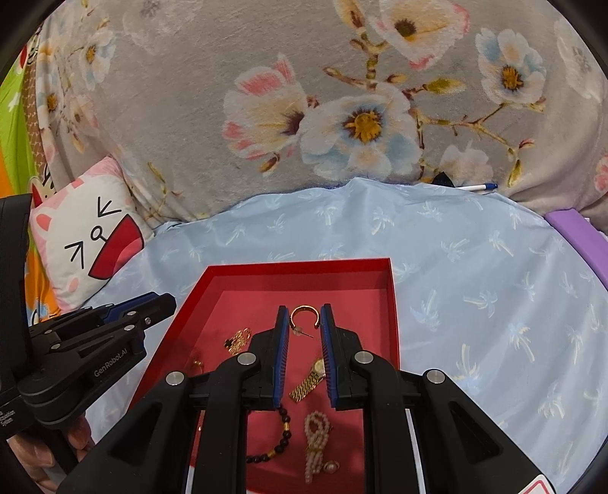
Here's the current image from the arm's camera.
(1) Roughly how much farther back than point <327, 313> is point <205, 74>?
Solution: about 18.4 centimetres
(2) Roughly how much farther back than point <376, 396> is point <358, 241>?
Solution: about 28.0 centimetres
(3) Roughly how much farther back than point <203, 386> is point <480, 201>?
Solution: about 24.2 centimetres
(4) depth of point <325, 144>
Solution: about 39.7 centimetres
